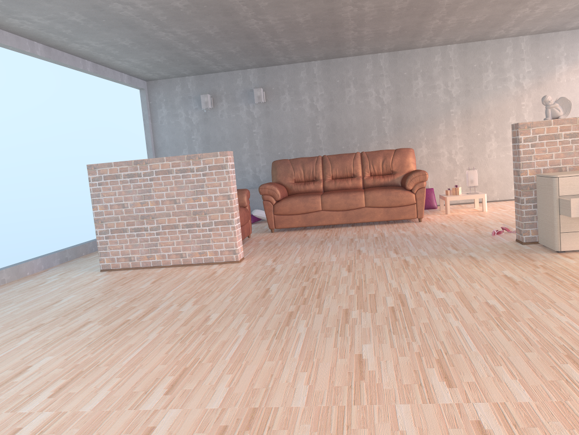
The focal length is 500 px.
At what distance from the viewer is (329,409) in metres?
1.81

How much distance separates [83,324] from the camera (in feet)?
10.4

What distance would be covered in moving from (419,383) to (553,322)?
955 millimetres

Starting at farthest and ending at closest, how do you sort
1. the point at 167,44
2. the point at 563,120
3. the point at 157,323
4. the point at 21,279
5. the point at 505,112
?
the point at 505,112
the point at 167,44
the point at 21,279
the point at 563,120
the point at 157,323

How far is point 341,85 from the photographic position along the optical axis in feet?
26.2

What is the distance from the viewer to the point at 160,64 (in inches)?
284

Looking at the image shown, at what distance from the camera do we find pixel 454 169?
7.91m

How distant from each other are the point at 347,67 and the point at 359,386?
6741 mm

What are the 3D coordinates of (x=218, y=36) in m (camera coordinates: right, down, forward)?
(-0.85, -2.16, 6.00)

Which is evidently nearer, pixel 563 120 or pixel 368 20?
pixel 563 120

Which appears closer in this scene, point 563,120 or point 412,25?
point 563,120

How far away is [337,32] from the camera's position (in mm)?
6303

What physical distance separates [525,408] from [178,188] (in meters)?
3.70

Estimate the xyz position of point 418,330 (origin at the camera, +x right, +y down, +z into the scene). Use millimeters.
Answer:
(650, 568, 2524)

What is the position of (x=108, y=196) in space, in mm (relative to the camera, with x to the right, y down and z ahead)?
(-1758, -200, 4864)

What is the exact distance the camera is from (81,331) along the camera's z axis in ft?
9.94

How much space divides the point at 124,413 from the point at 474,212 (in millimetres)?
5888

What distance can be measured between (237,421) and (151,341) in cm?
111

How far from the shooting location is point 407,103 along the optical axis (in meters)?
7.89

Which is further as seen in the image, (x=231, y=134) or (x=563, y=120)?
(x=231, y=134)

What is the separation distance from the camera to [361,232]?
597cm

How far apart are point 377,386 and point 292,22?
4.71 meters

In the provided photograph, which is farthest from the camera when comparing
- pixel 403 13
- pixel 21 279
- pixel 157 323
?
pixel 403 13
